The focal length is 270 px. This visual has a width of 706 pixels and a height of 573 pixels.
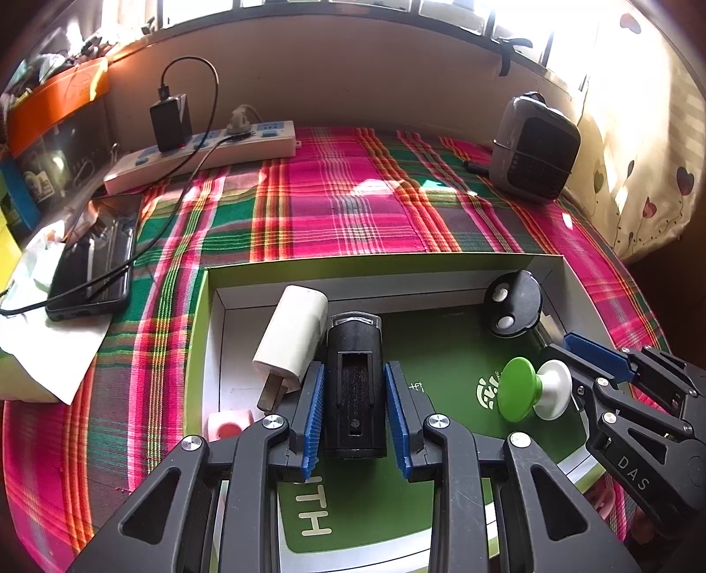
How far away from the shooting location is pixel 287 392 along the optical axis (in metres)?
0.105

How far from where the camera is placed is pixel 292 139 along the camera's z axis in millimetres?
259

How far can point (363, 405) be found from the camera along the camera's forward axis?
10.4 cm

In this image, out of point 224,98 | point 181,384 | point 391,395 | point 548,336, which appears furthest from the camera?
point 224,98

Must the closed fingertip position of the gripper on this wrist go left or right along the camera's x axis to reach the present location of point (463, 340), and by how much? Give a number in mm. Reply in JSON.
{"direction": "right", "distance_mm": 66}

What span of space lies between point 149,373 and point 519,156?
39.3 centimetres

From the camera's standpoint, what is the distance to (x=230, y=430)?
0.299ft

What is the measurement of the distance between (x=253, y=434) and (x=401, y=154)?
1.126 feet

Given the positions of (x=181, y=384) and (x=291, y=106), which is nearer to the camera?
(x=181, y=384)

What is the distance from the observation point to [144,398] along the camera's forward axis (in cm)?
10.9

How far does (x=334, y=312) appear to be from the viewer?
0.152m

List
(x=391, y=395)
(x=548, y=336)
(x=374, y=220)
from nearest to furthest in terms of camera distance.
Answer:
(x=391, y=395) < (x=548, y=336) < (x=374, y=220)

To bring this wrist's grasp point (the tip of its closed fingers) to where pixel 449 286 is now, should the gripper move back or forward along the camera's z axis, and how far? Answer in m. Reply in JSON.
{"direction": "forward", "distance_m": 0.029}

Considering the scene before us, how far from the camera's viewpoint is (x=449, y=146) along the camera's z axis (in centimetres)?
36.2

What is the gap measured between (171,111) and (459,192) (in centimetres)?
33.6

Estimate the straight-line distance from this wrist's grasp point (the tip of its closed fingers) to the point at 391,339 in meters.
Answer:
0.030

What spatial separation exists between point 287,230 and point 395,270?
0.091 meters

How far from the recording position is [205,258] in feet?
0.546

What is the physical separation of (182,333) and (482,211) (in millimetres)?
280

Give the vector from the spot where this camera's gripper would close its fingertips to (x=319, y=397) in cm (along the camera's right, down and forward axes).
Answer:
(-1.2, 0.2, -3.4)

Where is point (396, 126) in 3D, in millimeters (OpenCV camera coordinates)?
(76, -295, 389)

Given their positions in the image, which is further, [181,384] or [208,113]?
[208,113]

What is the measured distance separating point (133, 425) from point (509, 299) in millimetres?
228

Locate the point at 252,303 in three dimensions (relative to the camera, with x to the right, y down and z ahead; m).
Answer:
(-0.055, 0.002, 0.144)

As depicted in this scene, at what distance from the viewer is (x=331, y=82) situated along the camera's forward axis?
0.323m

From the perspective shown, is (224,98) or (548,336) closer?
(548,336)

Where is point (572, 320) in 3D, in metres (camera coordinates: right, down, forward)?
(0.167, 0.015, 0.157)
